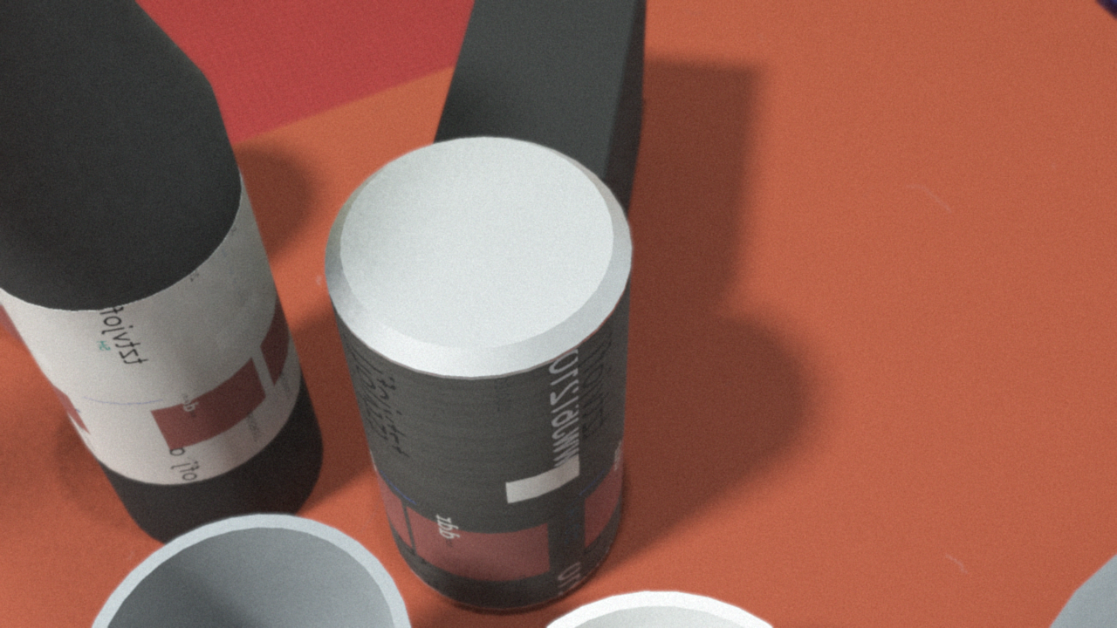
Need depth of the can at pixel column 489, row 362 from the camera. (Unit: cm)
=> 26.3
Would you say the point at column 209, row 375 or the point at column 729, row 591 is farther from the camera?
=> point at column 729, row 591
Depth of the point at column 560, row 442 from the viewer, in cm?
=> 29.3
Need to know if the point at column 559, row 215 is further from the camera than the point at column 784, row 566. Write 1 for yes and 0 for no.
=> 0
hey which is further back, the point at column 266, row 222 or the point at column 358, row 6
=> point at column 358, row 6
